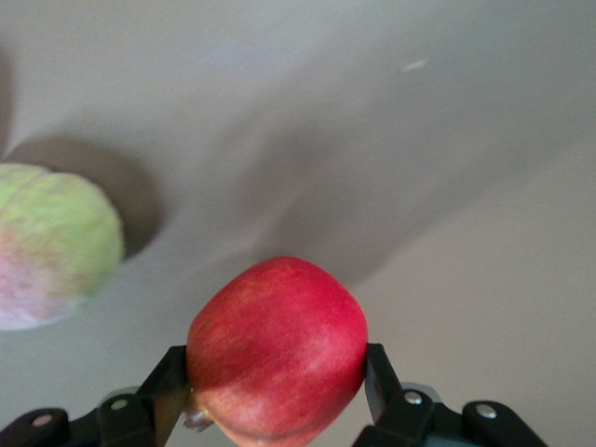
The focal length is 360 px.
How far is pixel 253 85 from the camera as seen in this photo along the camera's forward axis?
0.572ft

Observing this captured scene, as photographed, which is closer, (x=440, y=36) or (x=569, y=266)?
(x=440, y=36)

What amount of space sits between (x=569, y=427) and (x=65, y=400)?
1.341 ft

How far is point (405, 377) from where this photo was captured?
268mm

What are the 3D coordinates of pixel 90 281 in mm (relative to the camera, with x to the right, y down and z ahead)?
(-92, 25, 158)

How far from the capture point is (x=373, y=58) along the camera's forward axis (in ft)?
0.573

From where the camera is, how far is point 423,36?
0.173m

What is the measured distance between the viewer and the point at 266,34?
0.166 meters

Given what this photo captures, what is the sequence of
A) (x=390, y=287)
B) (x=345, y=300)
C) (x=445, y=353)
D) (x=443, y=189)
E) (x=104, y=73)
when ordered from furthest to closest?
(x=445, y=353) > (x=390, y=287) > (x=443, y=189) > (x=104, y=73) > (x=345, y=300)

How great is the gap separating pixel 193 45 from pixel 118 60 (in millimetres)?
35

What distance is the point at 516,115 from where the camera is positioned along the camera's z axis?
0.635ft

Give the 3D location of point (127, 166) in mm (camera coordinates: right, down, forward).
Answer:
(-89, -30, 184)

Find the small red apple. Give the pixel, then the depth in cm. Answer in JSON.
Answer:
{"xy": [277, 340], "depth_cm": 12.4}

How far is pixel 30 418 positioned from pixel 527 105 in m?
0.247

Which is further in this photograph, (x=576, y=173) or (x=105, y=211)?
(x=576, y=173)

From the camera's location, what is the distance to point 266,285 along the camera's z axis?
135mm

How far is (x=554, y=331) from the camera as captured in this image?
0.868 ft
